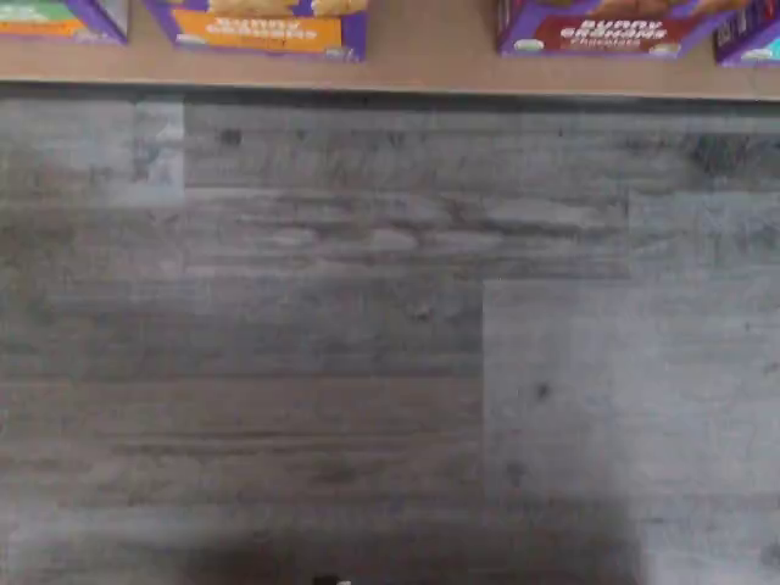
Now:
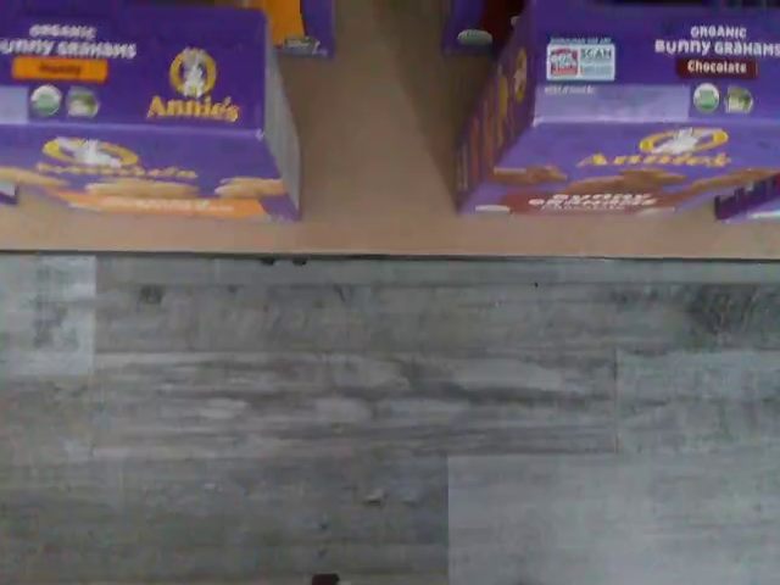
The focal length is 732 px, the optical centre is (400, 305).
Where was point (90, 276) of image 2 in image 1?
[179, 121]
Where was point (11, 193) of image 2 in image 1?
[125, 30]
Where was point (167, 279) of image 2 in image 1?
[244, 125]
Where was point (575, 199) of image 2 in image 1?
[600, 28]
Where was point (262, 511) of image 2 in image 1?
[327, 322]
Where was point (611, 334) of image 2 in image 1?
[624, 177]
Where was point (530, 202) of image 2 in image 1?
[562, 34]
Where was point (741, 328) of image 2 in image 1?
[736, 173]
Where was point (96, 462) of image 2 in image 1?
[188, 279]
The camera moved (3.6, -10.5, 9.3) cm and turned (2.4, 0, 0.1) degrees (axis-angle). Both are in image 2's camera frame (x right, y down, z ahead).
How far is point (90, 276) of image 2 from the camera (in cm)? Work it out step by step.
Match in image 1: (179, 121)
Lens distortion: small
Corrected for the turn = (179, 121) rotated by (-2.4, 0, -0.1) degrees = (181, 154)
Shift in y = 154 - 276 = -122 px
Pixels from centre = 154 - 305 = -151 px
Depth = (focal length * move down - pixels from centre * move ahead) / shift = (732 * (-10.5) - (-151) * 9.3) / (-122) = (-7686 - (-1404.3)) / (-122) = -6281.7 / (-122) = 51.5 cm
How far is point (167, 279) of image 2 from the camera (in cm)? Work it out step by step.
Match in image 1: (244, 125)
Lens distortion: small
Corrected for the turn = (244, 125) rotated by (-2.4, 0, -0.1) degrees = (245, 157)
Shift in y = 157 - 279 = -122 px
Pixels from centre = 157 - 305 = -148 px
Depth = (focal length * move down - pixels from centre * move ahead) / shift = (732 * (-10.5) - (-148) * 9.3) / (-122) = (-7686 - (-1376.4)) / (-122) = -6309.6 / (-122) = 51.7 cm
